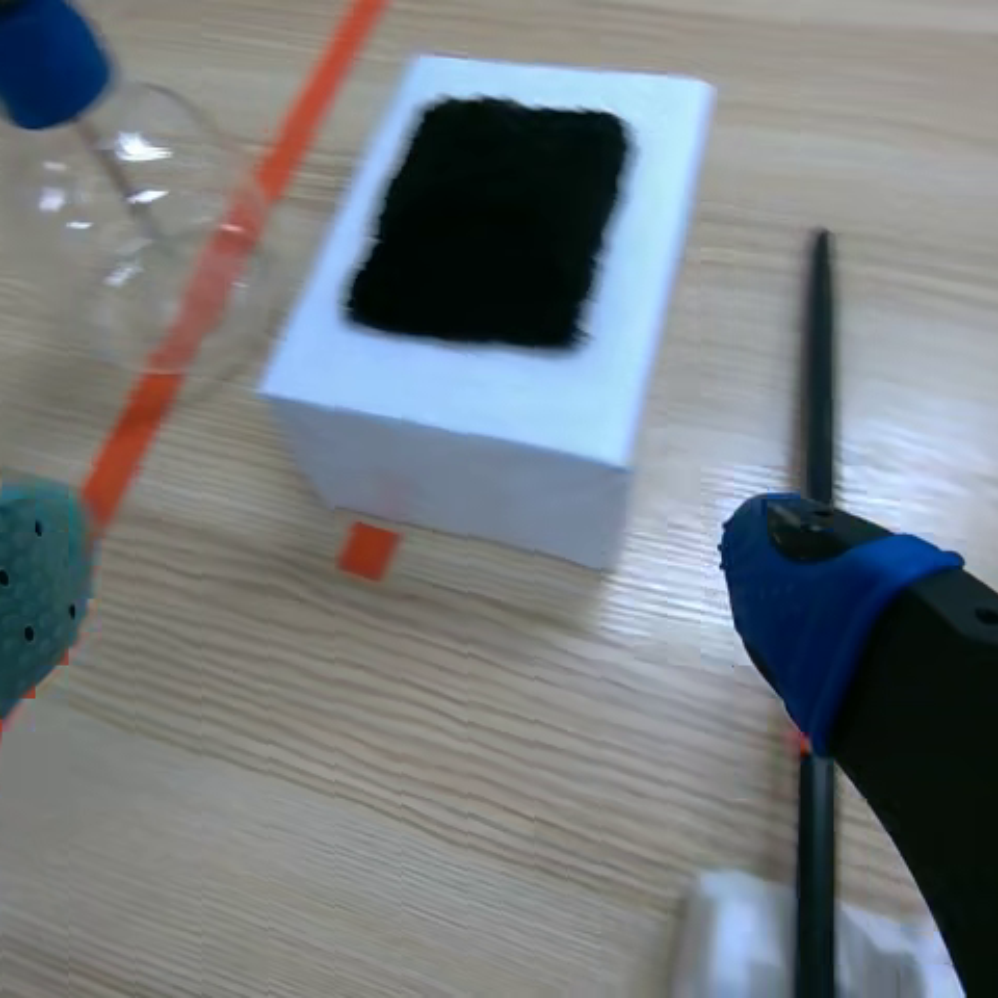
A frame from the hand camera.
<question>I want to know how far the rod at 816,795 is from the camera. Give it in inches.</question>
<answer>Around 9.1 in.</answer>
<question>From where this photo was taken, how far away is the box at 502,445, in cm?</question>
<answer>It's about 22.4 cm away.</answer>
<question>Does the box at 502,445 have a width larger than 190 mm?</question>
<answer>no</answer>
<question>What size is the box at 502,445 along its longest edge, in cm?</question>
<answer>around 16.5 cm</answer>
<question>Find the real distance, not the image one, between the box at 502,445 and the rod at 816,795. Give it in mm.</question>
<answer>It's about 134 mm.</answer>
